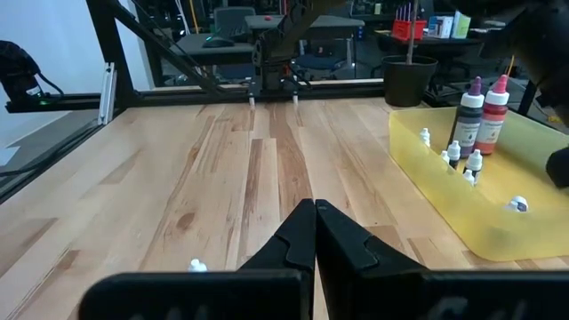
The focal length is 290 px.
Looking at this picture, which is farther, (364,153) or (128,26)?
(128,26)

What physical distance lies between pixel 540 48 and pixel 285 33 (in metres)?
0.438

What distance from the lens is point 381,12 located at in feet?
10.249

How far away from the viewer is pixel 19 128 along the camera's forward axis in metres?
0.709

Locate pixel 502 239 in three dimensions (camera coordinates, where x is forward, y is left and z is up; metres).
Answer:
(0.258, -0.195, -0.071)

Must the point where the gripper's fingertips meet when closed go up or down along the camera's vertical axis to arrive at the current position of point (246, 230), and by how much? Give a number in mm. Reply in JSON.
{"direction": "down", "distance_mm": 60}

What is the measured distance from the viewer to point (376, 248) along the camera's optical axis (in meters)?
0.066

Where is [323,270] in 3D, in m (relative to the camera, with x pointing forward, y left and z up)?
(0.086, -0.010, -0.033)

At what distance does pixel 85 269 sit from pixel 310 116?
0.488 m

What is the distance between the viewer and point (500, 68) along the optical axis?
307.5 centimetres

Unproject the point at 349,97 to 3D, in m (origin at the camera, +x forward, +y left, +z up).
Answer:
(0.757, -0.162, 0.169)

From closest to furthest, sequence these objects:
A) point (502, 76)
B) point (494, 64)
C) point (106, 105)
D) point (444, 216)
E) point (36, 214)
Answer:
point (444, 216) → point (36, 214) → point (502, 76) → point (106, 105) → point (494, 64)

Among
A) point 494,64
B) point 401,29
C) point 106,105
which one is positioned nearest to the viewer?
point 106,105

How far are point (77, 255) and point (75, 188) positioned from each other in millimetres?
150

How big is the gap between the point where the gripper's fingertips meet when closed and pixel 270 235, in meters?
0.220

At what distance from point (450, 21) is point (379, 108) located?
6.973ft

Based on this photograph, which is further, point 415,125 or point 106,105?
point 106,105

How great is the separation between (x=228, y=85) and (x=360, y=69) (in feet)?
9.491

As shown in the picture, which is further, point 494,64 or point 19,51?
point 494,64

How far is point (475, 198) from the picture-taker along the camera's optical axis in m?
0.270

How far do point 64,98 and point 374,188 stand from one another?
84.0 centimetres

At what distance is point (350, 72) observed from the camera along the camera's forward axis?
131.83 inches

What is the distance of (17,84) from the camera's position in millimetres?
722

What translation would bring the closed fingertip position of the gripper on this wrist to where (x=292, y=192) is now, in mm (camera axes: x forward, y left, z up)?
(277, 6, -23)

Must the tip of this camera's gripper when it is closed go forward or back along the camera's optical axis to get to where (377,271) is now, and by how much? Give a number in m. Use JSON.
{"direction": "back", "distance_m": 0.053}

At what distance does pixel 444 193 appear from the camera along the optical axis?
1.049 ft

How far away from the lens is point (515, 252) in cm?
26.6
